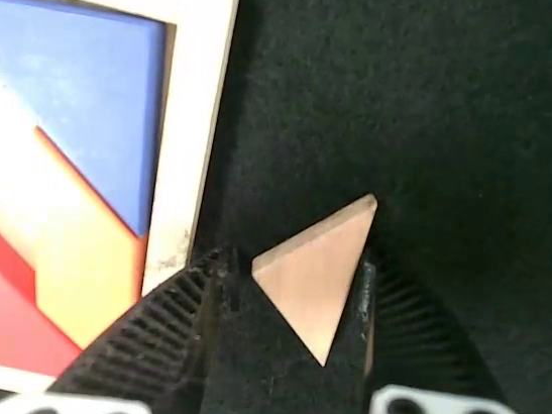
(1) Depth of the square tray at <192, 115> from the viewer? Use mm. Digits only.
Solution: 92
(2) Depth of pixel <82, 119> from the viewer? Use mm. Digits only.
Solution: 93
(3) Depth of the pale tan triangle at <320, 272> from the viewer? Use mm. Digits only.
Solution: 115
(4) Depth of pixel <166, 233> from the viewer? Use mm. Digits only.
Solution: 105
(5) Depth of pixel <144, 214> from the viewer? Use mm. Digits only.
Solution: 103
